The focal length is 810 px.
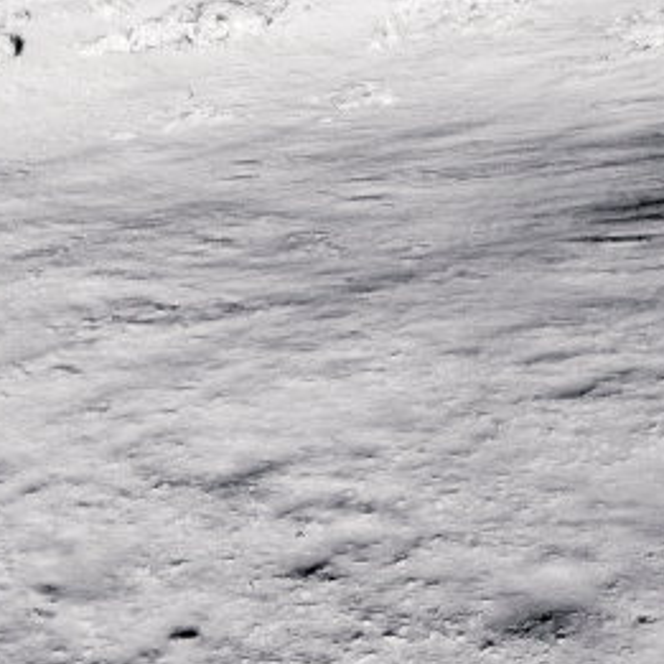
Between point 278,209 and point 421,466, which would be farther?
point 278,209

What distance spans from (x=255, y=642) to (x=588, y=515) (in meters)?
3.34

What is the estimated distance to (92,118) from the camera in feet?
138

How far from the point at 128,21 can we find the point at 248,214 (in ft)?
118

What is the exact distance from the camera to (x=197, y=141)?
37.6 m

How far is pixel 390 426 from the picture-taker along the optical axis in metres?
10.5

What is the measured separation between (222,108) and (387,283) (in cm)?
2911

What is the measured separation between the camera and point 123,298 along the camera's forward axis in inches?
692

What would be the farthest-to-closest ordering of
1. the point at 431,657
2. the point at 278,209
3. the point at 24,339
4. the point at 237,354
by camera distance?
1. the point at 278,209
2. the point at 24,339
3. the point at 237,354
4. the point at 431,657

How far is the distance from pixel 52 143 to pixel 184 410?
3169 cm

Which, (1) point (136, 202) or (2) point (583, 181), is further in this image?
(1) point (136, 202)

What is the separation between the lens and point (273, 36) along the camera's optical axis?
4984 centimetres

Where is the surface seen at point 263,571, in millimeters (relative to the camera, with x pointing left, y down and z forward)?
(719, 2447, 8165)

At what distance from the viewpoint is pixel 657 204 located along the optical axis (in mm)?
18155

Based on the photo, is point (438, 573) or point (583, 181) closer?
point (438, 573)

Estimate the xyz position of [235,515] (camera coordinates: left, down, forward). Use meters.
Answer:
(1.13, 2.11, 9.20)

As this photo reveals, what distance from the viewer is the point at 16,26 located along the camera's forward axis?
52.6 metres

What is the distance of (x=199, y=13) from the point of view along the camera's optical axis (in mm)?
50865

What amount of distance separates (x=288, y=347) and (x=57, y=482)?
4.55 m

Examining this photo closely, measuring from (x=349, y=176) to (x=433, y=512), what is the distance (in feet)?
65.5

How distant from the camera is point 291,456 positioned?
402 inches

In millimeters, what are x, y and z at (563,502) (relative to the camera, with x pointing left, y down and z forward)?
(-2163, 1684, 8395)

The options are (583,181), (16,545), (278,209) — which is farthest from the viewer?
(278,209)
